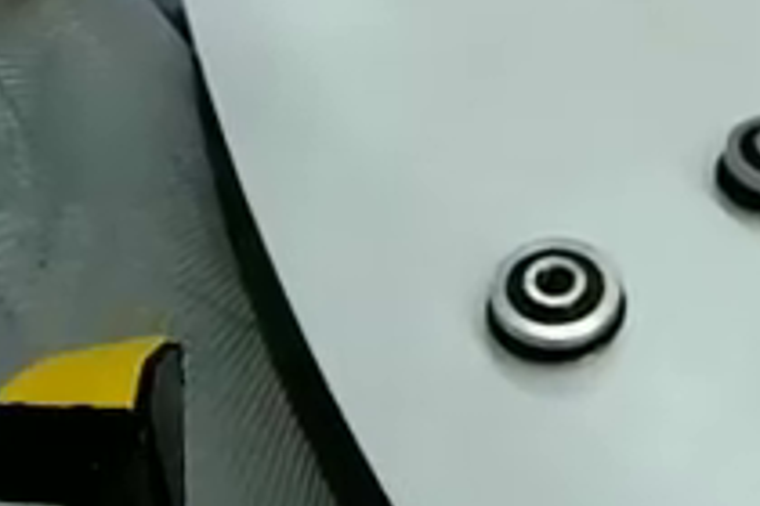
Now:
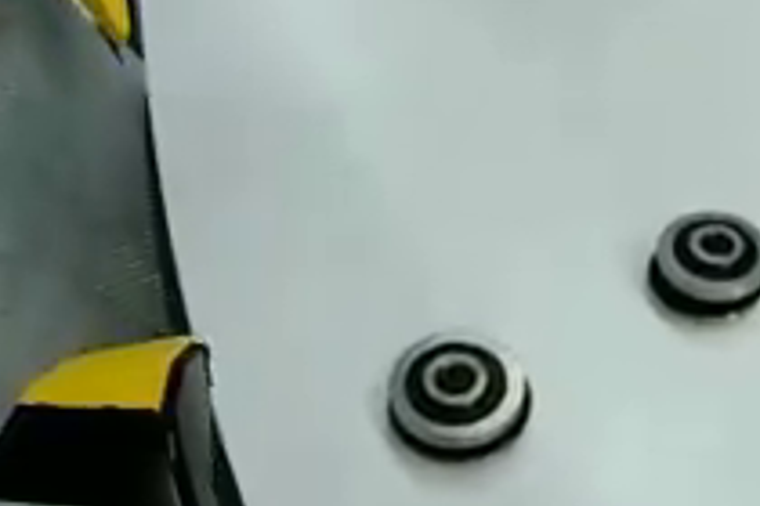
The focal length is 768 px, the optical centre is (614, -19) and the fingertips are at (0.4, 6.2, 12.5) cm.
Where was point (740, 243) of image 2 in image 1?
out of view
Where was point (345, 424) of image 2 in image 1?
[446, 334]
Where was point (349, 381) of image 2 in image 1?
[446, 292]
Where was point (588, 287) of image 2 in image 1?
[659, 192]
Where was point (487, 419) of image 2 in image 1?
[586, 320]
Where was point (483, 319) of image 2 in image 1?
[572, 227]
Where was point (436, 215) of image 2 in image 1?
[504, 135]
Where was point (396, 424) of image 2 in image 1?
[497, 330]
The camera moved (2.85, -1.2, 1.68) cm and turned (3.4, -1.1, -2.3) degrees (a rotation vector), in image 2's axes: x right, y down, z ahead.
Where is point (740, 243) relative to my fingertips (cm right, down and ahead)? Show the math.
Match in image 1: out of view, so can't triangulate
Estimated depth ~ 26.3 cm
Right of the camera ~ 4.5 cm
Down from the camera ~ 9.5 cm
Offset = (right, down, depth) - fingertips = (4.5, 9.5, 26.3) - (0.4, 6.2, 12.5) = (4.1, 3.3, 13.8) cm
Between the fingers? no
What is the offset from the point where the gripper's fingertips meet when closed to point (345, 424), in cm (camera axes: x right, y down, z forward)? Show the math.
Match in image 1: (446, 334)
Lens distortion: too large to triangulate
Estimated depth ~ 20.2 cm
Right of the camera ~ -8.5 cm
Down from the camera ~ 14.0 cm
Offset = (right, down, depth) - fingertips = (-8.5, 14.0, 20.2) - (0.4, 6.2, 12.5) = (-8.9, 7.8, 7.7) cm
Between the fingers? no
